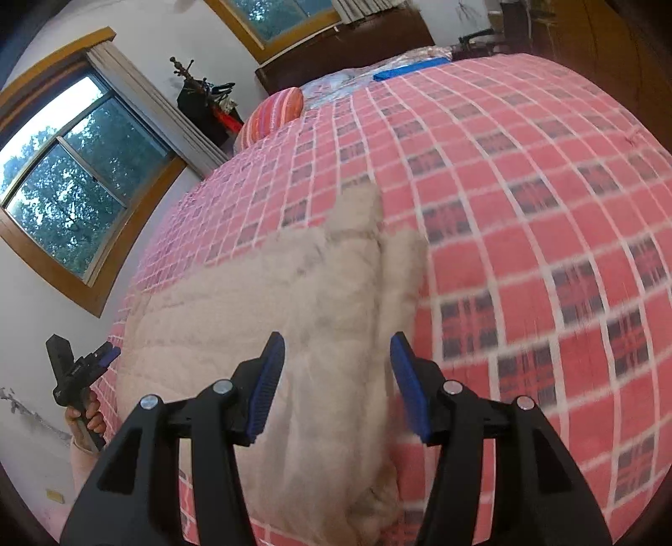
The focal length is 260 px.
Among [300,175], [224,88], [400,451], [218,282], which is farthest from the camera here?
[224,88]

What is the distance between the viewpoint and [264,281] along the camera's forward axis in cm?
24.5

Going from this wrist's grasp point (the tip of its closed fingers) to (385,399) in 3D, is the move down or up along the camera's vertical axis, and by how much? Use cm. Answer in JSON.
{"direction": "down", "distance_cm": 3.0}

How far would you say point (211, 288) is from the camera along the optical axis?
0.285 meters

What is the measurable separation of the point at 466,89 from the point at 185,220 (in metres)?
0.783

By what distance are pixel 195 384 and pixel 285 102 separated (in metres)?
1.664

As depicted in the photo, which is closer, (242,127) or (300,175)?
(300,175)

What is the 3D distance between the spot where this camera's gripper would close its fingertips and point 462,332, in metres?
0.094

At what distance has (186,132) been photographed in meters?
1.648

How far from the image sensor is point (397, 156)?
301 millimetres

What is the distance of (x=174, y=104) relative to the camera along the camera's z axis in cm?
159.3

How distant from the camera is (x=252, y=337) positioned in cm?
21.0

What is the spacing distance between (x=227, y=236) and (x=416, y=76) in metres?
0.549

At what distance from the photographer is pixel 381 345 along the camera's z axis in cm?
14.3

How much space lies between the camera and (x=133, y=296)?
62.4 cm

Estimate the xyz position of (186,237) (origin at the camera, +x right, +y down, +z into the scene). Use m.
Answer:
(-0.375, -0.095, 0.561)

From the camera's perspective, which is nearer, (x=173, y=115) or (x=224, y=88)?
(x=173, y=115)

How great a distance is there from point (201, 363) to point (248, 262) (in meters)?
0.122

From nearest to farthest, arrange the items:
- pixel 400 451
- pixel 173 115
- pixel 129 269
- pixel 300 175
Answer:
pixel 400 451, pixel 300 175, pixel 129 269, pixel 173 115

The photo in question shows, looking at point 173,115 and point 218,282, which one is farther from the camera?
point 173,115

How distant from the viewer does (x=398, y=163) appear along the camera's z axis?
0.292 m

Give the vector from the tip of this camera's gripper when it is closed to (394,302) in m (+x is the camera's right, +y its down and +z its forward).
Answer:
(0.035, -0.020, 0.029)

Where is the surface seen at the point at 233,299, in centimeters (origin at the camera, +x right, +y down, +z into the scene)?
(-10.8, 2.5, 25.3)

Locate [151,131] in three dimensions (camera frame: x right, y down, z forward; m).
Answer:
(-1.617, -1.262, 1.538)

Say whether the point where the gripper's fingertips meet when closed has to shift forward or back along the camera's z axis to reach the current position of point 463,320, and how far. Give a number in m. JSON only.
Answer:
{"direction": "forward", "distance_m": 0.038}

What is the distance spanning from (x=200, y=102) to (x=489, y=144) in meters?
2.513

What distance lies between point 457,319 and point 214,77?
3.058 meters
